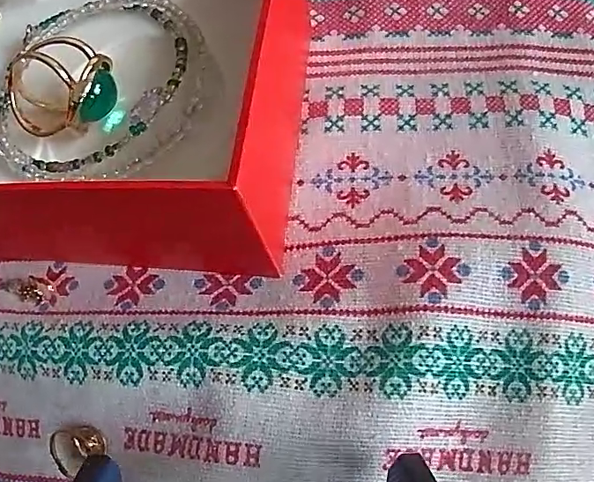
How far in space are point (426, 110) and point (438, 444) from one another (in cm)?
9.5

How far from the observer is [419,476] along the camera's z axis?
3.79 inches

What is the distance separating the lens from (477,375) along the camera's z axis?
0.424 ft

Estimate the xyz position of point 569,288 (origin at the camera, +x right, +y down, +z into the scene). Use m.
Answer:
(0.072, 0.010, 0.130)

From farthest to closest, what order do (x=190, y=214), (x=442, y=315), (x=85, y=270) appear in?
1. (x=85, y=270)
2. (x=442, y=315)
3. (x=190, y=214)

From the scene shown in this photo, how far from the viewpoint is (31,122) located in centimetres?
12.9

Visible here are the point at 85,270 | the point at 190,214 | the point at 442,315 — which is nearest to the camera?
the point at 190,214

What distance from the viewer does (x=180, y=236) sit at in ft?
0.399

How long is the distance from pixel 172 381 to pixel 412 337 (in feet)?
0.202

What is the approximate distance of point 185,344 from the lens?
5.36 inches

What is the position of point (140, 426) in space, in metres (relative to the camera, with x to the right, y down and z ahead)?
(-0.041, 0.047, 0.131)

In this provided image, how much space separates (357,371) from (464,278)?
3.6 cm

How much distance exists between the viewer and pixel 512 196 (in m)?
0.142

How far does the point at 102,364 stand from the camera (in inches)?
5.41

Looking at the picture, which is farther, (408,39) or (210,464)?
(408,39)

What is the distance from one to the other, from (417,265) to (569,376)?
0.050 metres

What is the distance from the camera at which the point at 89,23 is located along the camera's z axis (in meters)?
0.139

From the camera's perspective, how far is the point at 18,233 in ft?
0.432

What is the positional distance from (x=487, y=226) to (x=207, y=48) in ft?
0.278

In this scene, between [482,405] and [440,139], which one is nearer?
[482,405]

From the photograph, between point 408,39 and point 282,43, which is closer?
point 282,43

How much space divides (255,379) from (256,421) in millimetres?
10

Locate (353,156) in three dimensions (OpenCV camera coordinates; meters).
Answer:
(0.016, -0.025, 0.155)
